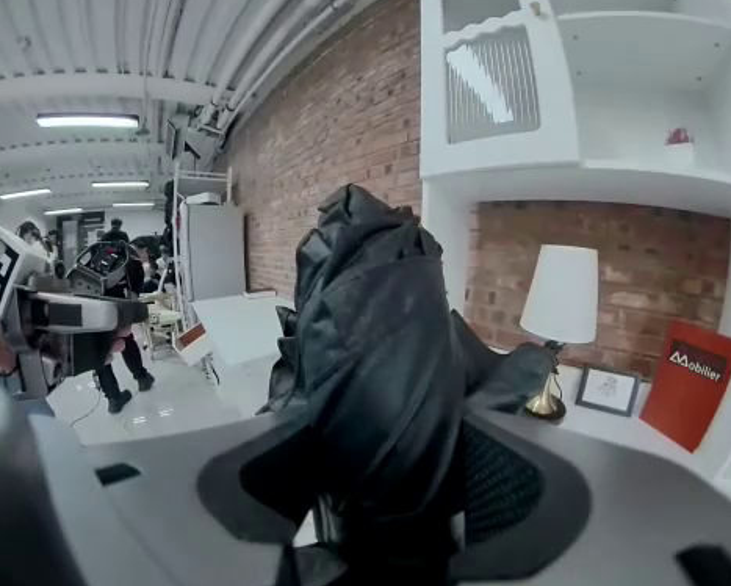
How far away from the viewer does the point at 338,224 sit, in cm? Approximately 11.2cm
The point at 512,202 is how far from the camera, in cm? Approximately 58.6cm
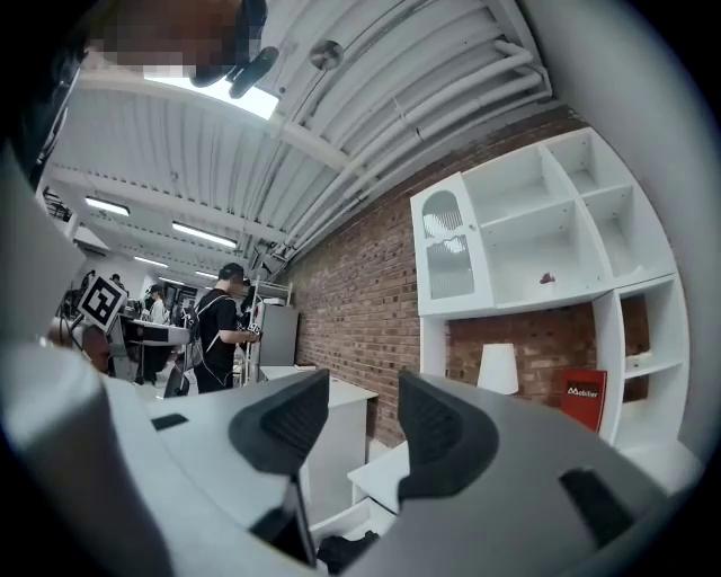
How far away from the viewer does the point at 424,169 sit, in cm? Approximately 125.9cm
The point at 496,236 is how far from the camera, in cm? Approximately 60.6cm
